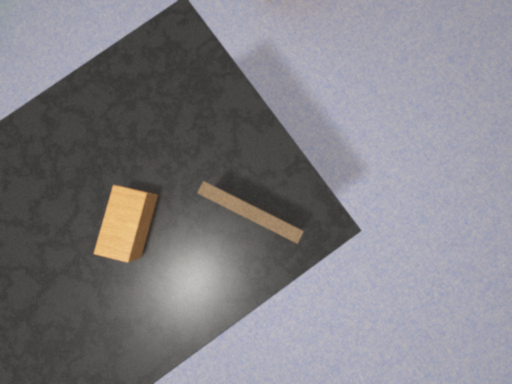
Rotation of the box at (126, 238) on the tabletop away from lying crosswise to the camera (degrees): 77 deg
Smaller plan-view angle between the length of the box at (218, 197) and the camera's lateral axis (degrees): 27 deg
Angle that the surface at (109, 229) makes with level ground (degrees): 0 deg
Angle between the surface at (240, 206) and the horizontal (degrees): 0 deg
